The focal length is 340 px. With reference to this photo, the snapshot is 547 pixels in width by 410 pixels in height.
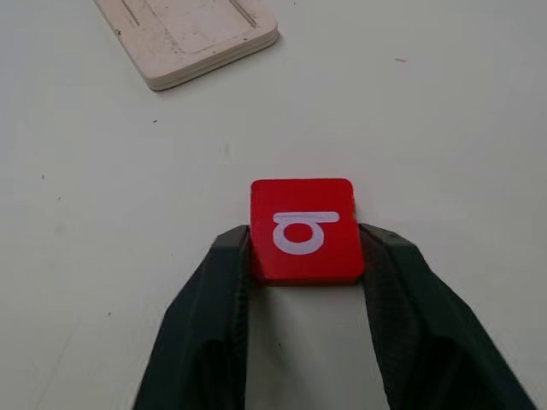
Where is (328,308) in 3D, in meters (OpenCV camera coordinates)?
(0.017, 0.030, 0.098)

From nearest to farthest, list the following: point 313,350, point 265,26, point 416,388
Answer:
point 416,388 < point 313,350 < point 265,26

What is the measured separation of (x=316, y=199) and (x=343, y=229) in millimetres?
12

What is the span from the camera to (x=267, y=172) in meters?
0.117

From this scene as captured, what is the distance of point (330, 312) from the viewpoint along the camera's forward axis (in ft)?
0.318

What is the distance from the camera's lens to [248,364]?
8.9 centimetres

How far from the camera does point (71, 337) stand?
0.093m

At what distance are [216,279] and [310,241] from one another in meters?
0.032

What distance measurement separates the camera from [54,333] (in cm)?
9.3

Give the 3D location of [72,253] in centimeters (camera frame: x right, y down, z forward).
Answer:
(-6.1, 1.5, 10.4)

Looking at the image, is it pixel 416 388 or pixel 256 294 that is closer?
pixel 416 388

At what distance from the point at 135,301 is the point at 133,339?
0.035ft

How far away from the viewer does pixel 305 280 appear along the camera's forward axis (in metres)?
0.089

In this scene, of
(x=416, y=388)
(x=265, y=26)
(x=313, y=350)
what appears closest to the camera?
(x=416, y=388)

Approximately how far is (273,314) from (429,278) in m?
0.046

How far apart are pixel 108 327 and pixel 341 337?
65 mm

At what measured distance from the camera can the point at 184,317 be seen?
6.3cm

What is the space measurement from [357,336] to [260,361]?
0.028 meters

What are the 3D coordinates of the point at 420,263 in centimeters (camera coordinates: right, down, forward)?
(3.2, 1.3, 7.1)

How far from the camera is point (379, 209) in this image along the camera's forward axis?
11.3 cm

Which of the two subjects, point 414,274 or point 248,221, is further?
point 248,221

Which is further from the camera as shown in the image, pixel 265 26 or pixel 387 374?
pixel 265 26

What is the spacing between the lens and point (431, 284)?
66 mm
